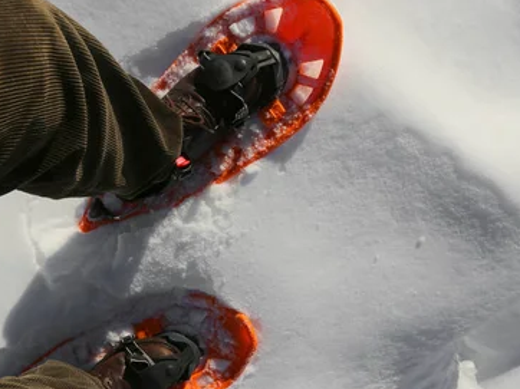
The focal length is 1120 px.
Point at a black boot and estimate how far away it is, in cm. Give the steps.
Location: (147, 368)
Edges: (104, 386), (198, 348)
Span in pixels = √((198 - 104)² + (386 - 348)²) = 101 px
Real span ≈ 17.6 cm
Distance from the camera = focal length · real span / span in pixels = 1120 · 17.6 / 101 = 195.2 cm
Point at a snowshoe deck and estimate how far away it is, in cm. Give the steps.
Location: (275, 121)
Edges: (91, 230), (326, 0)
Span in pixels = √((326 - 91)² + (230 - 0)²) = 329 px
Real span ≈ 57.1 cm
Distance from the camera = focal length · real span / span in pixels = 1120 · 57.1 / 329 = 194.4 cm
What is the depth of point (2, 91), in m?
1.418
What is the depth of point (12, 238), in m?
1.979
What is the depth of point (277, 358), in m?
1.986
